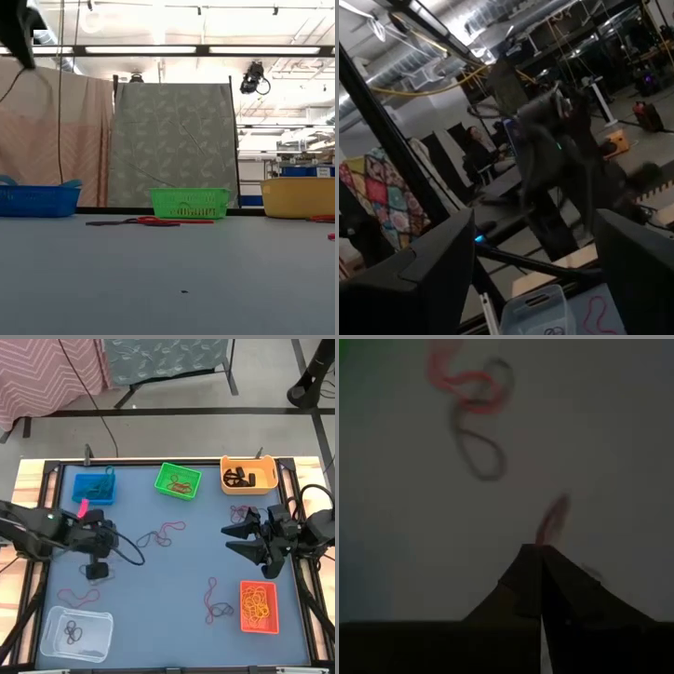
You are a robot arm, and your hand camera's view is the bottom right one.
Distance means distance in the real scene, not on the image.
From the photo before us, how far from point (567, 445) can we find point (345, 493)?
236 millimetres

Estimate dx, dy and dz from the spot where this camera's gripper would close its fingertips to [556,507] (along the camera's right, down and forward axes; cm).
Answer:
(3.5, -2.0, 18.1)

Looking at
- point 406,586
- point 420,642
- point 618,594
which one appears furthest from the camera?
point 406,586

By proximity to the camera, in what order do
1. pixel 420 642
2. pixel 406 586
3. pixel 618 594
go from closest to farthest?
pixel 420 642 → pixel 618 594 → pixel 406 586

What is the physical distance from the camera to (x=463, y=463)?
0.307 m

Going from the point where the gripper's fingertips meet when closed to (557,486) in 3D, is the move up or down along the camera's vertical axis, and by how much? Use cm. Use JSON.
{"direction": "up", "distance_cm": 3.9}

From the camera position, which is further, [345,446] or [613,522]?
[345,446]

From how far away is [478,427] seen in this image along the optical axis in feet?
1.012

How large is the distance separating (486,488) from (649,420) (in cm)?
17.0

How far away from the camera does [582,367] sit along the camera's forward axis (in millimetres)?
298

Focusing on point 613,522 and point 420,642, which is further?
point 613,522

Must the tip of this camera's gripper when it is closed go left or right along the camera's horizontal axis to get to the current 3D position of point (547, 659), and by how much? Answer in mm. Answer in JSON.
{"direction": "right", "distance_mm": 26}

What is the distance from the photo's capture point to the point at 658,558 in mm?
272

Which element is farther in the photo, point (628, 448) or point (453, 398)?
point (453, 398)

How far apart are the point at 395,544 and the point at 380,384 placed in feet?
0.570

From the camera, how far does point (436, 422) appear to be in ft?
1.035

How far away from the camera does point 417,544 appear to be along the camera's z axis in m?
0.306

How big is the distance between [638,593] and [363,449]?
1.024 ft

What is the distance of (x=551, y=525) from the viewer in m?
0.289

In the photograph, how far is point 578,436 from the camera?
293 millimetres

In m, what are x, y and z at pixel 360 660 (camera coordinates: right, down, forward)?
(-0.018, 0.019, 0.037)

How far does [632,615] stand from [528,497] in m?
0.237

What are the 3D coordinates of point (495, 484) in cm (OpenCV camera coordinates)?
(-1.0, -2.2, 30.0)

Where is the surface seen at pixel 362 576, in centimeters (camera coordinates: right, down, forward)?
(-14.8, 7.2, 31.1)

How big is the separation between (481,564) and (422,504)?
0.284 ft

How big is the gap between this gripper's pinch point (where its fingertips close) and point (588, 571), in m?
0.187

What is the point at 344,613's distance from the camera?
1.015ft
